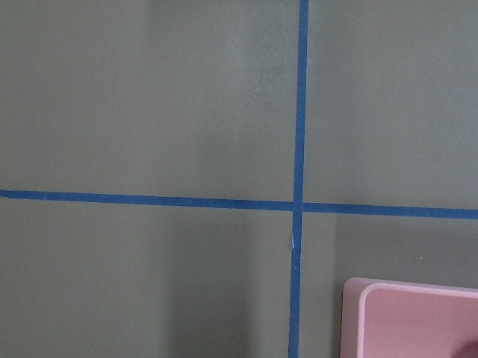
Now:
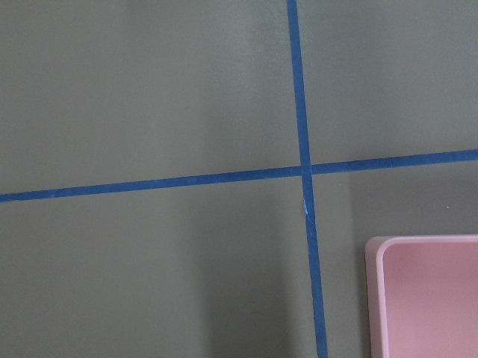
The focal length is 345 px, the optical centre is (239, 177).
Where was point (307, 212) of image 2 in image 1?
[294, 246]
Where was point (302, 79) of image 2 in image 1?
[303, 122]
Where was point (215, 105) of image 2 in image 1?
[220, 134]
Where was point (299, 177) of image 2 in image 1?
[291, 213]
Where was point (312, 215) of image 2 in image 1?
[298, 250]
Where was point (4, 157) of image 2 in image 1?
[0, 153]
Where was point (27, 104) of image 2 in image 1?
[32, 104]
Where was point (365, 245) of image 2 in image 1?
[344, 284]
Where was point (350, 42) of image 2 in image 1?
[351, 95]
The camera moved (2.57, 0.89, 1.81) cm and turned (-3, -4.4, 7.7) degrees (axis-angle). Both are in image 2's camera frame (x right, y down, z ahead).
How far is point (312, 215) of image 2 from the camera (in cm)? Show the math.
Match in image 1: (298, 250)
Lens distortion: small
With the camera's turn undone = (298, 250) rotated by (3, 4.4, -7.7) degrees = (333, 222)
Disparity in x = 333 - 312 = 21 px
Pixels from centre = 333 - 239 = 94 px
Depth = (focal length · move right - pixels from centre · move ahead) / disparity = (345 · 2.57 - 94 · 1.81) / 21 = (886.65 - 170.14) / 21 = 716.51 / 21 = 34.1 cm
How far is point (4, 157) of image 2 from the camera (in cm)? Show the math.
Match in image 1: (0, 153)
Lens distortion: small
With the camera's turn undone = (0, 153) rotated by (3, 4.4, -7.7) degrees = (35, 166)
Disparity in x = 35 - 4 = 31 px
Pixels from centre = 35 - 239 = -204 px
Depth = (focal length · move right - pixels from centre · move ahead) / disparity = (345 · 2.57 - (-204) · 1.81) / 31 = (886.65 - (-369.24)) / 31 = 1255.89 / 31 = 40.5 cm
